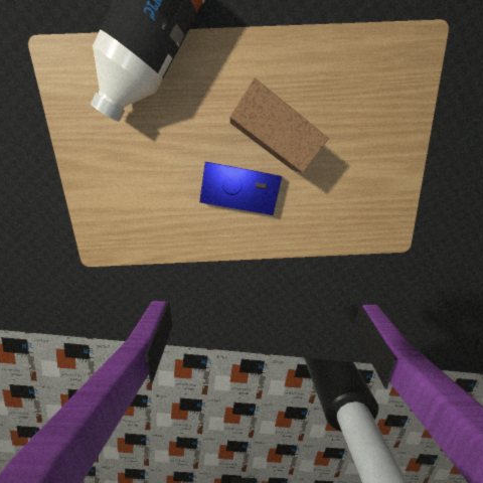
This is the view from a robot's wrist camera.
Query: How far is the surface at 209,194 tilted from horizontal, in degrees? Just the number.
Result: 0
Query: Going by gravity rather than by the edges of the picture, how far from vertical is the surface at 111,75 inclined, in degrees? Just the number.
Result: 57
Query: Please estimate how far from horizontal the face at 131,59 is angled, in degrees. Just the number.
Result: 22
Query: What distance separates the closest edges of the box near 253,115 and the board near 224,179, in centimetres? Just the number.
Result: 1.4
